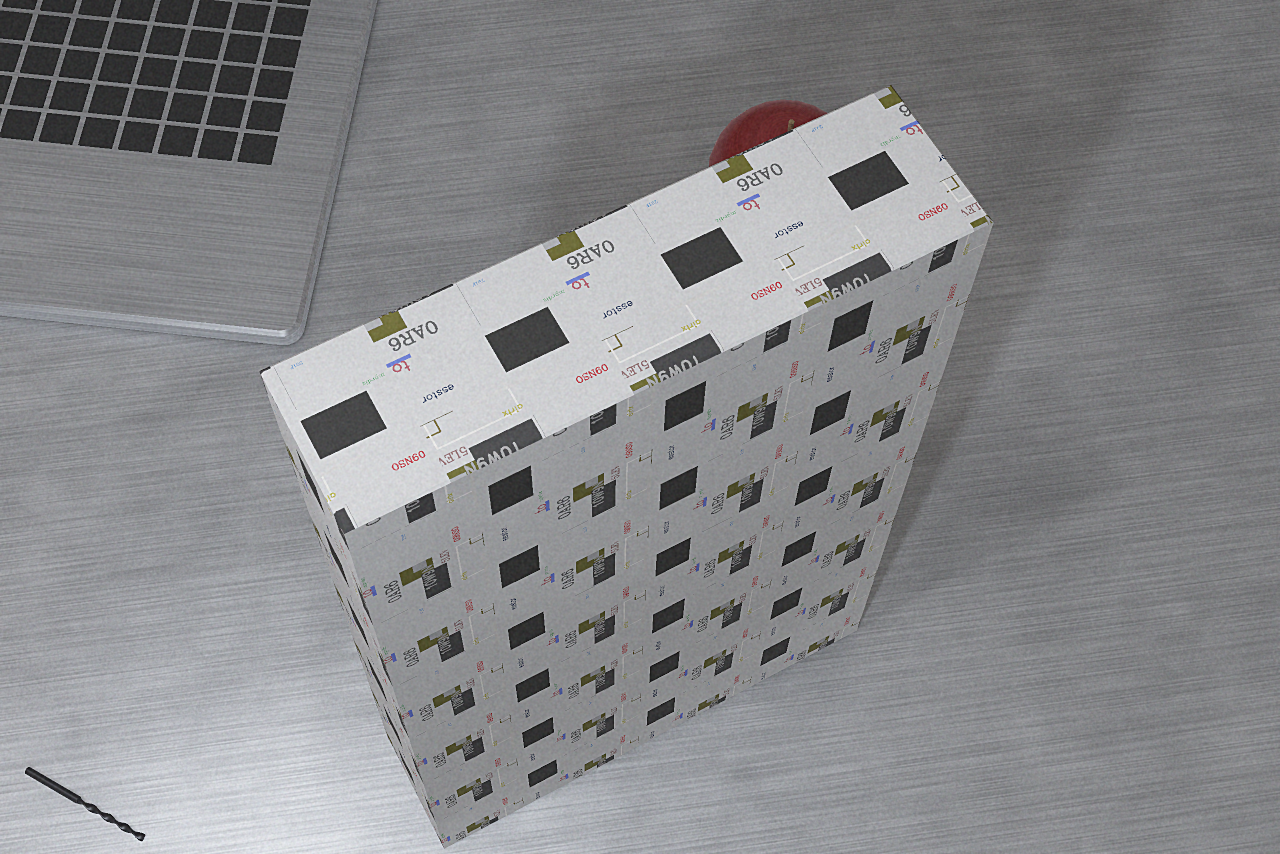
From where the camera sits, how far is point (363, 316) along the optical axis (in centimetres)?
85.7

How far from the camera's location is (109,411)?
833mm

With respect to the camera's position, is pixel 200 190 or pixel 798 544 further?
pixel 200 190

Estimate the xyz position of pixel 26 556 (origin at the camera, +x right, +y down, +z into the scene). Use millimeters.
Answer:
(-262, 55, 801)

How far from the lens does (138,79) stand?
0.90 meters

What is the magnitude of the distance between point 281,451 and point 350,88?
0.19 meters

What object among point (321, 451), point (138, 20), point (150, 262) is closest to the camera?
point (321, 451)

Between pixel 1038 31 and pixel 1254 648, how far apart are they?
1.086 feet

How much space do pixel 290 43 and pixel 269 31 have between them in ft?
0.04

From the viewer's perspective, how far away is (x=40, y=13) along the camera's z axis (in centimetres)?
91.7

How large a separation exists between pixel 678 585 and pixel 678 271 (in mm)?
158

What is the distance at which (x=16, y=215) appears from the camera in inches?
34.02

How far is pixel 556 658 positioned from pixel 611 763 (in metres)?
0.15

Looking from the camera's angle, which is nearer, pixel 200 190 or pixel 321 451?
pixel 321 451

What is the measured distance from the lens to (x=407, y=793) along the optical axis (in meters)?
0.76

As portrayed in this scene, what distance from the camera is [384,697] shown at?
645 millimetres

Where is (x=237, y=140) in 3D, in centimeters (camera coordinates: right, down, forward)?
(-19.0, -13.5, 88.5)

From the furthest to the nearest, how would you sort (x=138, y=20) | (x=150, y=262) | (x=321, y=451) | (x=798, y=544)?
(x=138, y=20) > (x=150, y=262) > (x=798, y=544) > (x=321, y=451)

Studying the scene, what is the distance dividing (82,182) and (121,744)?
27.1 cm

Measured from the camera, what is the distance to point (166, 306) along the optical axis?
33.21 inches

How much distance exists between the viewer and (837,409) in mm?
566

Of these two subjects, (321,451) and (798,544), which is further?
(798,544)

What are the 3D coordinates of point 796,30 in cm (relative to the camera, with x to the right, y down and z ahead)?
(7.8, -19.8, 93.4)
